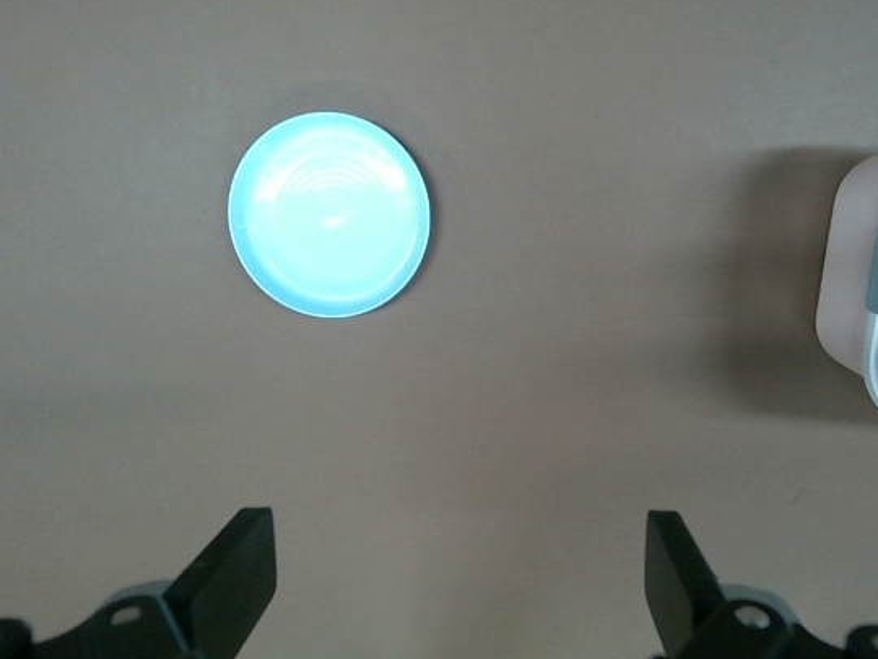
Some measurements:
<question>What would you say the width of the blue plate is? (Unit: inches)</question>
<answer>7.3 in.</answer>
<question>In this picture, how far from the camera is the blue plate? (Unit: inches)</question>
<answer>23.0 in.</answer>
